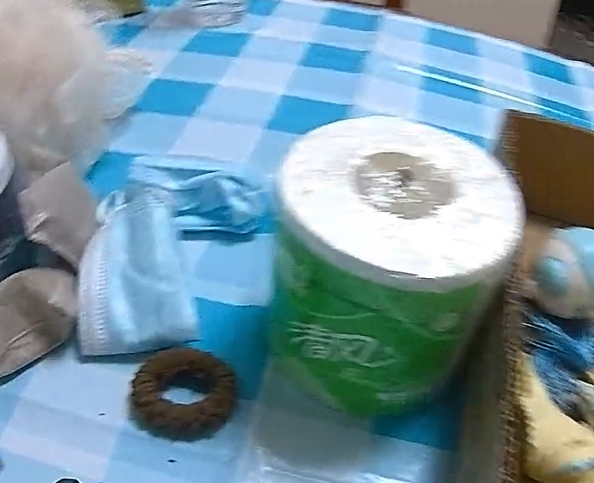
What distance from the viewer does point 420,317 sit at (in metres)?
0.203

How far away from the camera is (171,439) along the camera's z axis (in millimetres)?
238

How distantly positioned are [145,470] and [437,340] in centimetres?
13.4

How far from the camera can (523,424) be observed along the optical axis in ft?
0.719

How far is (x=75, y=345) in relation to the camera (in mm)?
271

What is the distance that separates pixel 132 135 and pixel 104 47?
0.081 meters

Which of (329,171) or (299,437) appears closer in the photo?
(329,171)

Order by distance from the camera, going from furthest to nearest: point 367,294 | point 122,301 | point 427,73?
point 427,73
point 122,301
point 367,294

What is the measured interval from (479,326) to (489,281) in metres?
0.054

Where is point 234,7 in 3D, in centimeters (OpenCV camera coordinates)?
(-6.0, -23.9, 55.2)

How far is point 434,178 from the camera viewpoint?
0.743 ft

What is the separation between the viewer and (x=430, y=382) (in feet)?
0.785

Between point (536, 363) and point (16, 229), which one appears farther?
point (16, 229)

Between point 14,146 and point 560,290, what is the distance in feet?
0.995

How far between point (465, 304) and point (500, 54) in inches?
18.30

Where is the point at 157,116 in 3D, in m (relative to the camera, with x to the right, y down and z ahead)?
(-0.104, -0.097, 0.427)

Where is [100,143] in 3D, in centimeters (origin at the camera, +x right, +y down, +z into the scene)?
(-12.9, -6.9, 37.0)

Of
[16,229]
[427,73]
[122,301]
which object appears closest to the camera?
[122,301]

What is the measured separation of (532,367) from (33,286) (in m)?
0.242

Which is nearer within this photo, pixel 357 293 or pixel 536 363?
pixel 357 293

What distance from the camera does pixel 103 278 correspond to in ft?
0.898

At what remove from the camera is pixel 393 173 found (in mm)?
225

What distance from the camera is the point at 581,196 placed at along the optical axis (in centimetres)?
34.0
